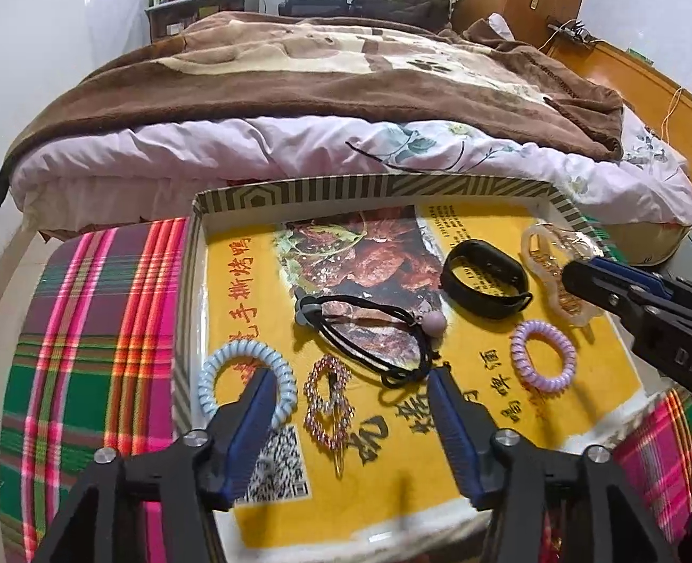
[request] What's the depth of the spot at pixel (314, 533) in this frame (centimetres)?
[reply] 12.0 cm
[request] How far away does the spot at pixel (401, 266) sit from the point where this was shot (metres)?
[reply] 0.224 m
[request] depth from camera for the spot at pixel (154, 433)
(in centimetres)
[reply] 14.2 cm
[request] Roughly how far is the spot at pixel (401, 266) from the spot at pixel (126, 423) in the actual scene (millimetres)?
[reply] 203 mm
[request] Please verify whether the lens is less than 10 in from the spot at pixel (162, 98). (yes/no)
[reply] no
